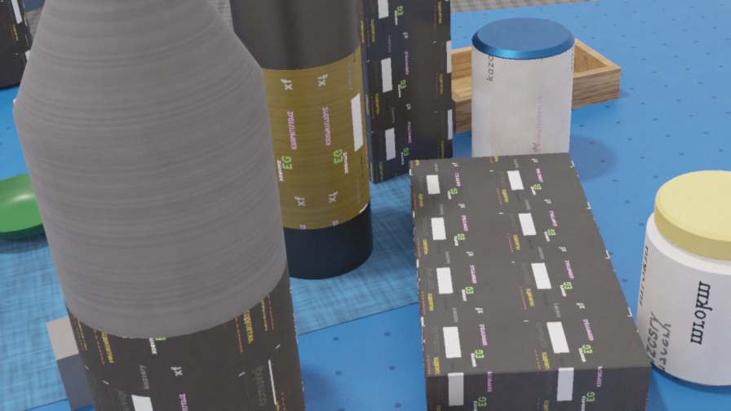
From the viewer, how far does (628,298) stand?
0.596 m

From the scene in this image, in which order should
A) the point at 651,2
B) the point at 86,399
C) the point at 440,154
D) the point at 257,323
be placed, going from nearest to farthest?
the point at 257,323
the point at 86,399
the point at 440,154
the point at 651,2

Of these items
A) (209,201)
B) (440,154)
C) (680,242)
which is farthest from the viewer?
(440,154)

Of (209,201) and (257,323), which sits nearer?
(209,201)

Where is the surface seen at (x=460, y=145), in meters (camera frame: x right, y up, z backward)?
(0.078, 0.049, -0.783)

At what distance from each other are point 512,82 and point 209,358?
38.7 cm

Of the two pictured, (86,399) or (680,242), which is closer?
(680,242)

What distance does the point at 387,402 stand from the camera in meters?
0.529

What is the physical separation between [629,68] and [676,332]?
1.441 feet

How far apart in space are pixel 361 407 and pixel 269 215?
20.9 centimetres

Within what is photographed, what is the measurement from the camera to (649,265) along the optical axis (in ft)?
1.693

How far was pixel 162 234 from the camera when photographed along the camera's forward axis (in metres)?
0.320

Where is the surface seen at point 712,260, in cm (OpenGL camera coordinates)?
(17.6, -2.8, -48.3)

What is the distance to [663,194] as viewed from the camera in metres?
0.510

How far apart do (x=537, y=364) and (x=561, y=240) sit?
12.0 centimetres

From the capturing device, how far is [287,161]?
587 mm

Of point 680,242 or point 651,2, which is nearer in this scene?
point 680,242

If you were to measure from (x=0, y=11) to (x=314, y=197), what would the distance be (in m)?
0.471

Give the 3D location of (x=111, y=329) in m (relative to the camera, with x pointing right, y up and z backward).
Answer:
(-0.092, -0.045, -0.343)

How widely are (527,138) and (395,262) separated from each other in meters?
0.140

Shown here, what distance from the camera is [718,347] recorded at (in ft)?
1.652

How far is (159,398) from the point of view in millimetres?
356

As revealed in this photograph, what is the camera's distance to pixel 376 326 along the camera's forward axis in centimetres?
58.7
